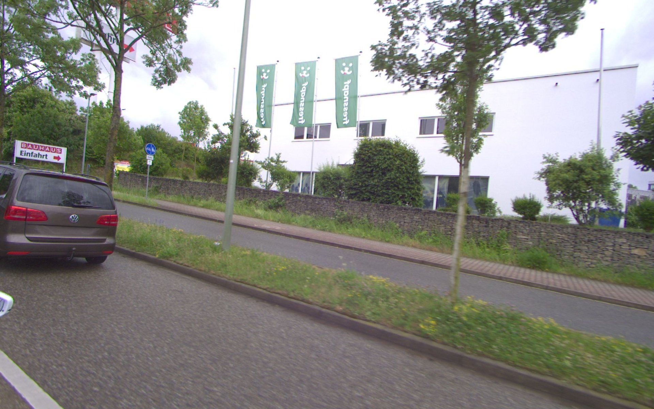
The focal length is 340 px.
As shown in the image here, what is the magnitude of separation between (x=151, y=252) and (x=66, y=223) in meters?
2.81

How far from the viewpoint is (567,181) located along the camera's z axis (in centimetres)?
1149

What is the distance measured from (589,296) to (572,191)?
5.84 meters

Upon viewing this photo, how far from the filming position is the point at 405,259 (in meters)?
9.84

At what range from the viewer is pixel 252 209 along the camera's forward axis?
17325mm

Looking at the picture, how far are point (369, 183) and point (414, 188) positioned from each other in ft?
6.92

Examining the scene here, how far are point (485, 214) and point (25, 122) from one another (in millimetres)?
47078

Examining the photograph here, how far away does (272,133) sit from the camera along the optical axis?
101ft

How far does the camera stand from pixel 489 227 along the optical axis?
12.5m

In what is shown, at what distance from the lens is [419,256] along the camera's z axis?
10.4m

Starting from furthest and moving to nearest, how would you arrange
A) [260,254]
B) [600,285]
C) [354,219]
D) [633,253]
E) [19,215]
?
[354,219] > [633,253] > [600,285] > [260,254] > [19,215]

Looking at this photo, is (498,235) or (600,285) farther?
(498,235)

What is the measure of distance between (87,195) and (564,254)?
43.8 ft

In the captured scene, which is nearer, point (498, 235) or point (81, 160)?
point (498, 235)

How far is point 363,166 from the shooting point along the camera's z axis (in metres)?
16.4

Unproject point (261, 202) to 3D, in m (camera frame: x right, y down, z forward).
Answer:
(-3.59, -0.58, 18.10)

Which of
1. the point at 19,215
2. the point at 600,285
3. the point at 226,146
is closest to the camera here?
the point at 19,215

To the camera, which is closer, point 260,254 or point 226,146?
point 260,254

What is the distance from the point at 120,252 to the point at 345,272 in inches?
154

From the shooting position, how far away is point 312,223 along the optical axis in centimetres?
1563

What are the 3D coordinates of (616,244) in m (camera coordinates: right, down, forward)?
(9.07, 0.92, 10.59)

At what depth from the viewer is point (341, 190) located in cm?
1836

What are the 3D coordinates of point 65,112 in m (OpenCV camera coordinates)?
(-32.27, -11.86, 41.25)
